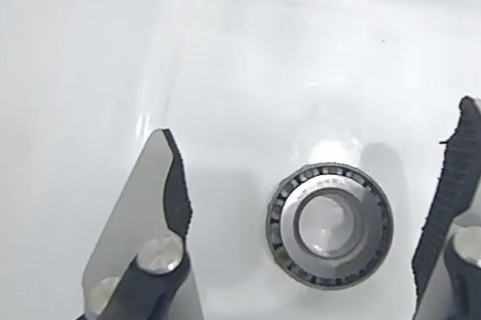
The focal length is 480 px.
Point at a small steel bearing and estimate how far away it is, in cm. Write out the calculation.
Pixel: (328, 226)
Edge pixels: (329, 165), (329, 289)
Span in pixels = 289 - 165 = 124 px
True span ≈ 3.6 cm
Distance = focal length * true span / span in pixels = 480 * 3.6 / 124 = 13.9 cm
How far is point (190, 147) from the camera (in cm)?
15.8
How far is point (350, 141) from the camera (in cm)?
16.1
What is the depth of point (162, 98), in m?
0.160
